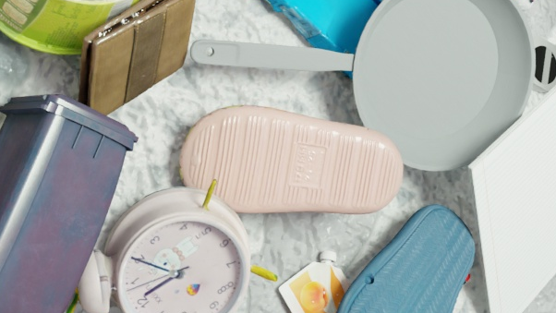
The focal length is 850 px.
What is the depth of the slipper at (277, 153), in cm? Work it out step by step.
Edge pixels: (178, 159), (402, 159)
True size parallel to the image plane ≈ 20.1 cm
Size in the image = 402 − 178 = 224 px
Depth = focal length × true size ÷ size in the image = 850 × 20.1 ÷ 224 = 76.3 cm
